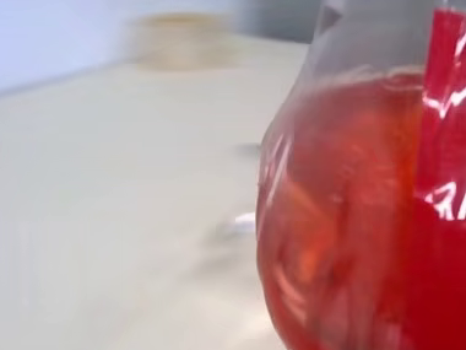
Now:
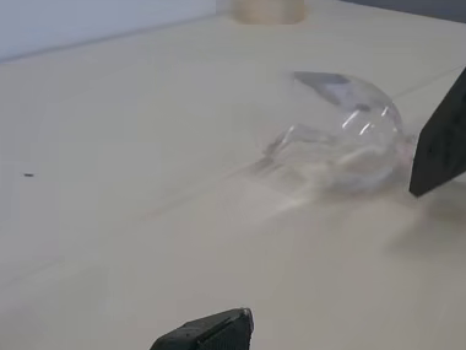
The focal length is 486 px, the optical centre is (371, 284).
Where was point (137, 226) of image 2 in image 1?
out of view
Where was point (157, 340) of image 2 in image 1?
on the gripper
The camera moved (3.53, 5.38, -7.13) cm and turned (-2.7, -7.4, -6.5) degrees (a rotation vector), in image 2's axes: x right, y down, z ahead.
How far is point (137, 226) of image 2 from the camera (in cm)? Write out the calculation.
Match in image 1: out of view, so can't triangulate
Depth ≈ 28.3 cm
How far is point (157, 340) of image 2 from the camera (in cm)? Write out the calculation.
Match in image 1: it moves with the camera, so can't triangulate
Depth ≈ 7.8 cm
